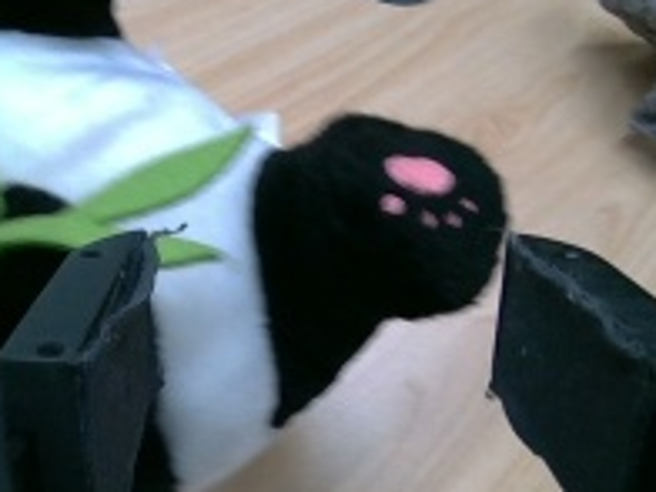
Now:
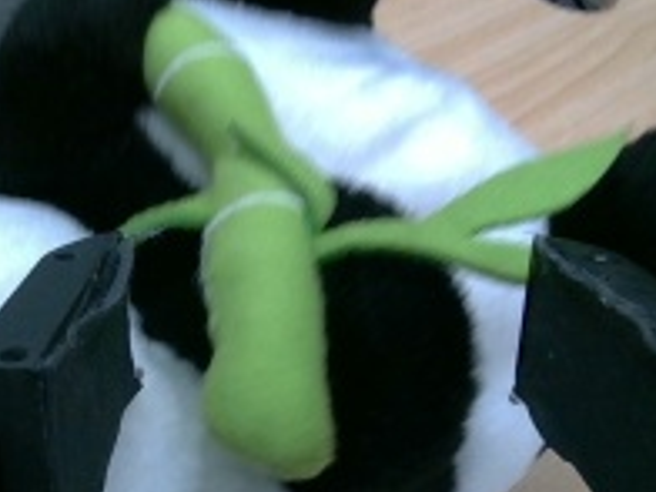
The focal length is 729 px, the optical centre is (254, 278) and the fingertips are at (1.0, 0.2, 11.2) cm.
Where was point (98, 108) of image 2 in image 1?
out of view
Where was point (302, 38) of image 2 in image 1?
[33, 53]
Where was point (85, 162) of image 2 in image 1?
out of view
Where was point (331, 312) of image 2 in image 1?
out of view
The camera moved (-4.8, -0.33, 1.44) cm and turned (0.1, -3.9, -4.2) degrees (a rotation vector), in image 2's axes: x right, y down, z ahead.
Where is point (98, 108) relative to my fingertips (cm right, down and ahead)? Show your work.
In image 1: out of view, so can't triangulate
Estimated depth ≈ 14.5 cm
Right of the camera = (x − centre x) × depth ÷ focal length = (98 − 254) × 14.5 ÷ 729 = -3.1 cm
Down from the camera = (y − centre y) × depth ÷ focal length = (108 − 278) × 14.5 ÷ 729 = -3.4 cm
Offset = (right, down, depth) − fingertips = (-3.1, -3.4, 14.5) − (1.0, 0.2, 11.2) = (-4.1, -3.6, 3.3) cm
Would closing now pinch that exact spot? no
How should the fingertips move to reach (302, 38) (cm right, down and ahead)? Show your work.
In image 1: (33, 53)
Lens distortion: small
With the camera's turn undone = (33, 53) rotated by (-0.1, 3.9, 4.2) degrees = (103, 45)
Disparity in x = 103 − 302 = -199 px
Pixels from centre = 103 − 254 = -151 px
Depth = (focal length × move right − pixels from centre × move ahead) ÷ disparity = (729 × (-4.8) − (-151) × 1.44) ÷ (-199) = (-3499.2 − (-217.44)) ÷ (-199) = -3281.76 ÷ (-199) = 16.5 cm
Right of the camera = (x − centre x) × depth ÷ focal length = (302 − 254) × 16.5 ÷ 729 = 1.1 cm
Down from the camera = (y − centre y) × depth ÷ focal length = (38 − 278) × 16.5 ÷ 729 = -5.4 cm
Offset = (right, down, depth) − fingertips = (1.1, -5.4, 16.5) − (1.0, 0.2, 11.2) = (0.1, -5.6, 5.3) cm
Would closing now pinch that exact spot? no
